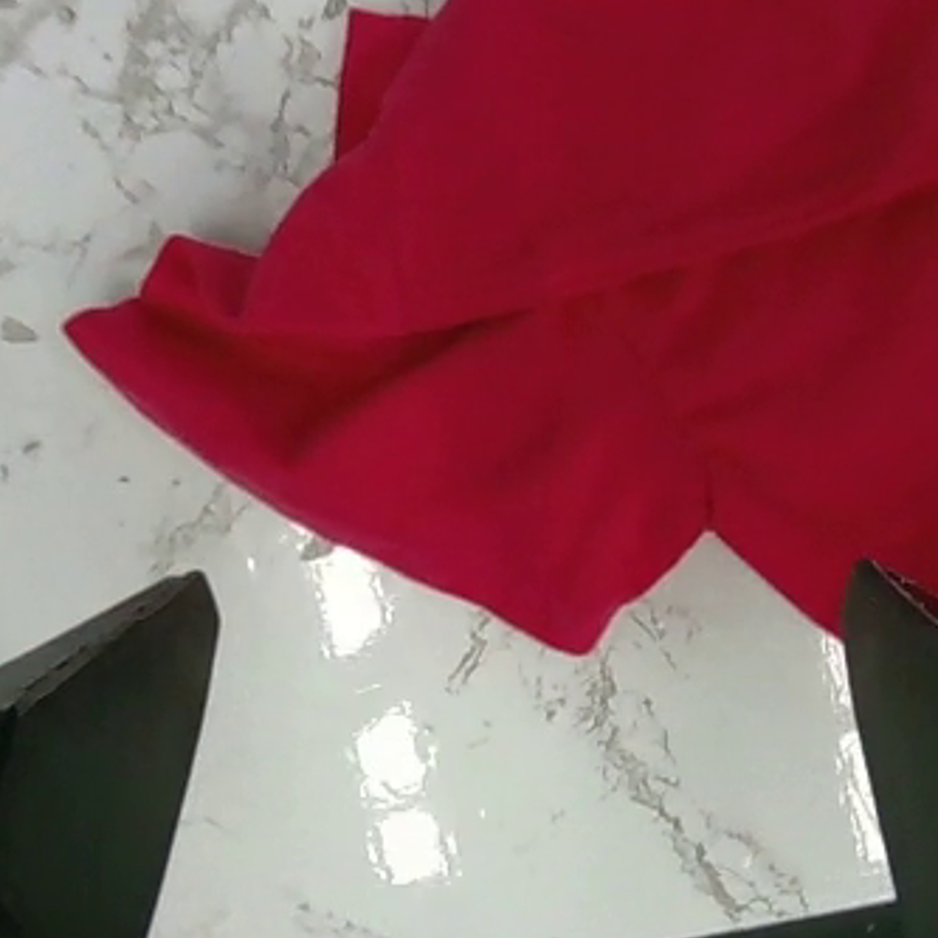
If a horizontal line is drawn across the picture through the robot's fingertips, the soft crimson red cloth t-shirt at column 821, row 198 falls above it.
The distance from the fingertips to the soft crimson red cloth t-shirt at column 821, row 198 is 7 inches.
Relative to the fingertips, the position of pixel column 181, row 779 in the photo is lower.
